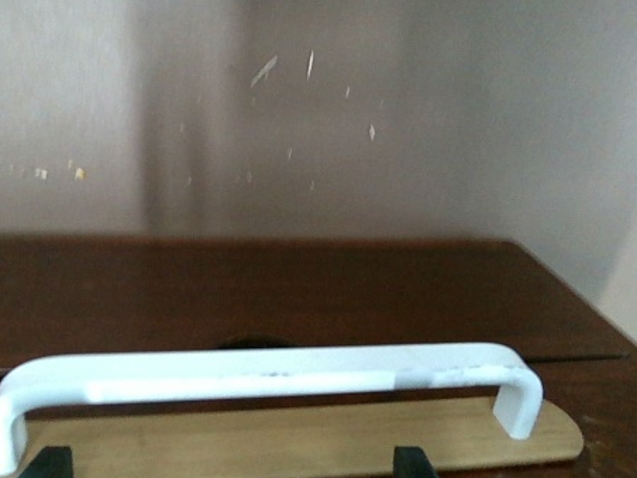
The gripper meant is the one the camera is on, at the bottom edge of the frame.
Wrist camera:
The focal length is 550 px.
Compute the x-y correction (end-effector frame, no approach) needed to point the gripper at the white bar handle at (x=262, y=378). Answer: Needs 10 millimeters right and 31 millimeters up to point at the white bar handle at (x=262, y=378).
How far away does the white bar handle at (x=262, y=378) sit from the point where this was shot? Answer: I'd say 153 millimeters.
